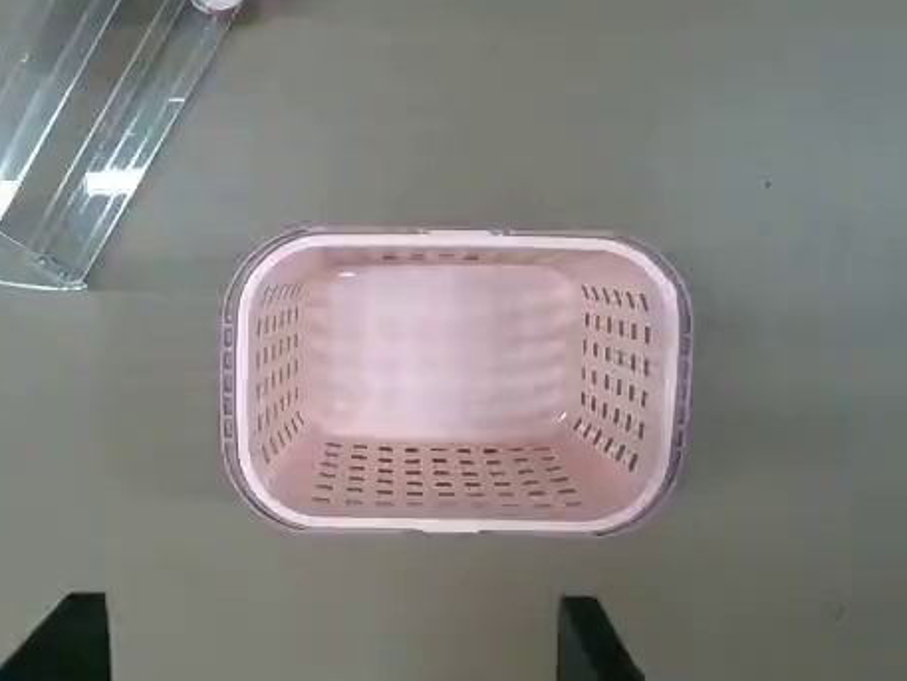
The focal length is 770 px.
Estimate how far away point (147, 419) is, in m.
0.679
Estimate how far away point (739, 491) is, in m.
0.684
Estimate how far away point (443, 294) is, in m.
0.655
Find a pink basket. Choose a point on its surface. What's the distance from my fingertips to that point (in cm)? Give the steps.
Where the fingertips would meet: at (337, 608), depth ≈ 15.6 cm
Pink basket: at (435, 382), depth ≈ 66.6 cm
Ahead = object depth - fingertip depth = 66.6 - 15.6 = 51.0 cm
Right of the fingertips ≈ 5.8 cm
Down from the fingertips ≈ -3.0 cm
Straight-line distance = sqrt(ahead^2 + right^2 + down^2) = sqrt(51.0^2 + 5.8^2 + (-3.0)^2) = 51.4 cm
